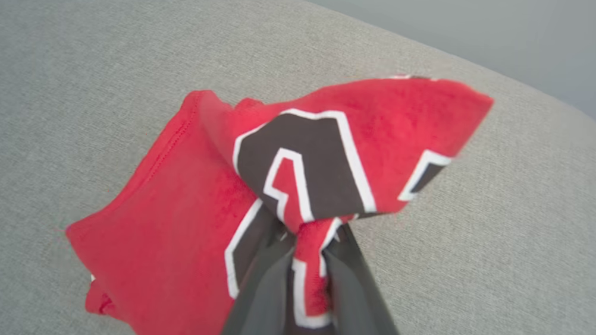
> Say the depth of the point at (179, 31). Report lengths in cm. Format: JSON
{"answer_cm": 30.9}
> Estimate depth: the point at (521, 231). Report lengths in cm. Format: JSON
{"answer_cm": 25.1}
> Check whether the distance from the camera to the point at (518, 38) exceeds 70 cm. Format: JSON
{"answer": false}
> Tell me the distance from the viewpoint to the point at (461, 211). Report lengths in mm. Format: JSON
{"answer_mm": 251}
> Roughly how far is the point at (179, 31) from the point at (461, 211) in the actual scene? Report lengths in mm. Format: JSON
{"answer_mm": 328}
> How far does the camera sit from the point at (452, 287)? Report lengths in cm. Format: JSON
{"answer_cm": 22.3}
